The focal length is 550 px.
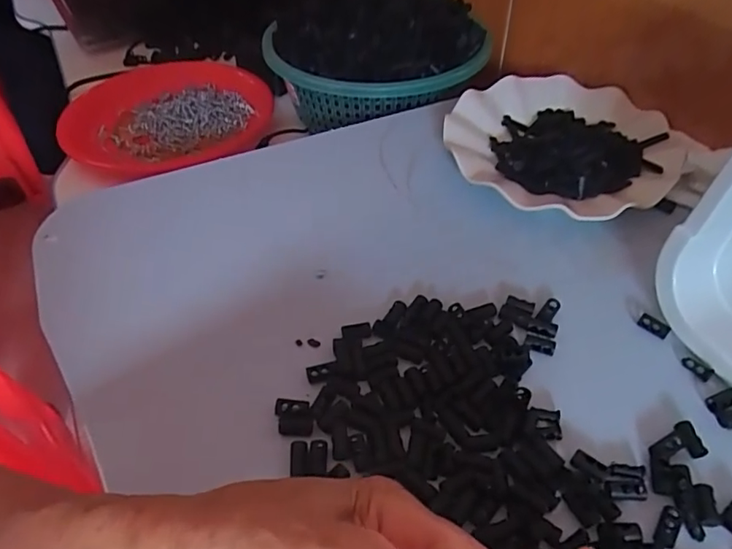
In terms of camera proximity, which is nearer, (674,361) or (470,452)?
(470,452)

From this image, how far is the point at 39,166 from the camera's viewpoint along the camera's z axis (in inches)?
61.33

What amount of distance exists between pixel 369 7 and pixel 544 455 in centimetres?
46.5

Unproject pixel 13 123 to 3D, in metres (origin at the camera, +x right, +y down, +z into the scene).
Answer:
(-0.962, -0.411, 1.488)

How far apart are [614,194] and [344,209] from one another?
21.0cm

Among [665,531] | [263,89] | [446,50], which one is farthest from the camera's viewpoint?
[263,89]

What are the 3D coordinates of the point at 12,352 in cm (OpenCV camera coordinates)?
(-108.6, 23.8, 167.3)

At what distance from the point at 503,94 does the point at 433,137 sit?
7.9 centimetres

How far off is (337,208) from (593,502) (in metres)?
0.295

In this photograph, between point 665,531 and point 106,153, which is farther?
point 106,153

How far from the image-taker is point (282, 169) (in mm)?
460

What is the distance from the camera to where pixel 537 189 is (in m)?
0.411

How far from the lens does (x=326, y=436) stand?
294mm

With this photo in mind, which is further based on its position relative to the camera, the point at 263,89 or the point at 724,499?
the point at 263,89

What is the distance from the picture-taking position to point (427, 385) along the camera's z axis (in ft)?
1.006

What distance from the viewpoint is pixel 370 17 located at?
1.781ft

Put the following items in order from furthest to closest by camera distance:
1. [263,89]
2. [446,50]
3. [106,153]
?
[263,89] → [106,153] → [446,50]

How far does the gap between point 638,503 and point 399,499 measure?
0.444ft

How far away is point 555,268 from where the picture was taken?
14.41 inches

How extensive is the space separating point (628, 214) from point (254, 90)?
1.561 feet

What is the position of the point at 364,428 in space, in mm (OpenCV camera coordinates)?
(-1, 82, 292)

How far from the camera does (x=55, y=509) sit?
8.70 inches

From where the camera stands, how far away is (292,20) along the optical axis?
0.609 m
